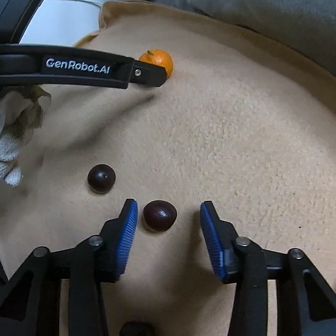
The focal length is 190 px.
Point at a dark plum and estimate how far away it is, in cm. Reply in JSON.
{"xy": [159, 215], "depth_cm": 12.4}
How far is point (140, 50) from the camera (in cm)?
21.1
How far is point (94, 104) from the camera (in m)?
0.200
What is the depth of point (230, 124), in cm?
14.8
